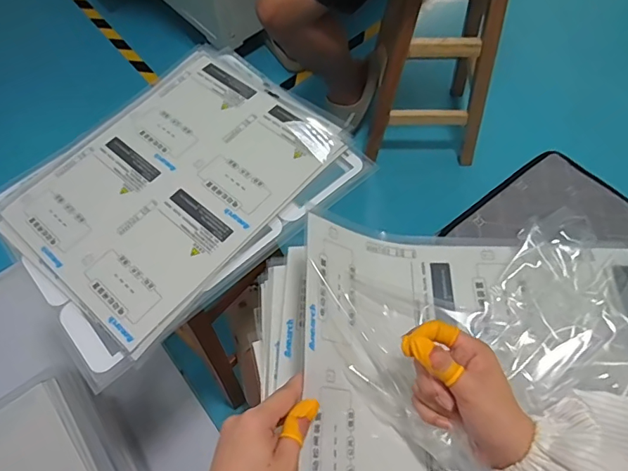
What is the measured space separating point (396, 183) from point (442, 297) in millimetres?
1052

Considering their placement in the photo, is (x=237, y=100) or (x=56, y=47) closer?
(x=237, y=100)

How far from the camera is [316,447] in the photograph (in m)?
0.40

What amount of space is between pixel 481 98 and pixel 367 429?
0.98 metres

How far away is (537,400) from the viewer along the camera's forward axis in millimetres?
433

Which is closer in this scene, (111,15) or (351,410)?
(351,410)

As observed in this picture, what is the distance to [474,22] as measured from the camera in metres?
1.25

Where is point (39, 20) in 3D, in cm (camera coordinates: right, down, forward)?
(-138.2, -108.3, 228.9)

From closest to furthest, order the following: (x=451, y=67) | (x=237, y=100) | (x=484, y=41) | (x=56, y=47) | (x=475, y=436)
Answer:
(x=475, y=436)
(x=237, y=100)
(x=484, y=41)
(x=451, y=67)
(x=56, y=47)

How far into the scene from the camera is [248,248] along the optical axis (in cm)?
56.9

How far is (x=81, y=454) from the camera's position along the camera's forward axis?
2.564 feet

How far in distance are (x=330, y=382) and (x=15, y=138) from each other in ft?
8.04

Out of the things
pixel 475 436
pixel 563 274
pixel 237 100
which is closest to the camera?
pixel 475 436

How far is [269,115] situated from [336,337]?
1.162 ft

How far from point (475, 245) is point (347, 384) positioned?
0.724 ft

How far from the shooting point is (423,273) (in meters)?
0.52

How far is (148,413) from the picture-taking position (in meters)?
1.12

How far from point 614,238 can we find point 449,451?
493 millimetres

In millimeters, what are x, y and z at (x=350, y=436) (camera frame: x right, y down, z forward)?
(32, 180, 427)

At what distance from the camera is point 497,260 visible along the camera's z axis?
52.4cm

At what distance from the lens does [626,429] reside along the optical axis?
393mm

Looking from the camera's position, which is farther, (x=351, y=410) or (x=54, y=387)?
(x=54, y=387)

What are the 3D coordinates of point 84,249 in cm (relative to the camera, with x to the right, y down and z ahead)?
(-28.6, 1.7, 56.9)
